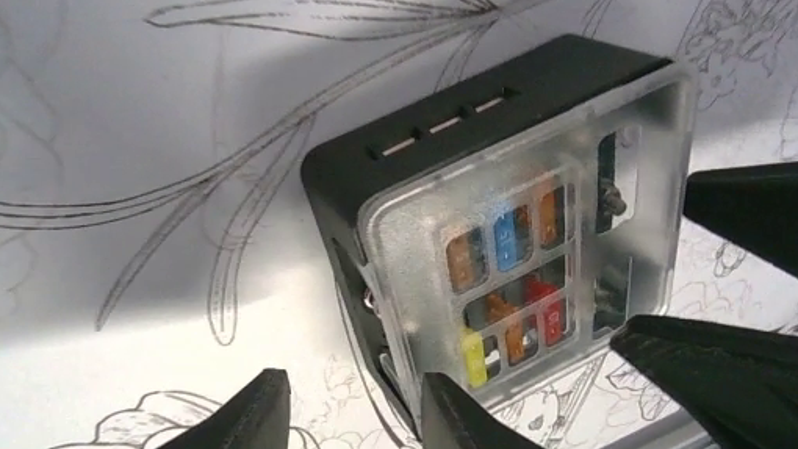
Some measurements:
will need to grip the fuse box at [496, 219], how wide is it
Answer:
approx. 9.6 centimeters
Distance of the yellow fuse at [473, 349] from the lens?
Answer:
approx. 16.0 centimeters
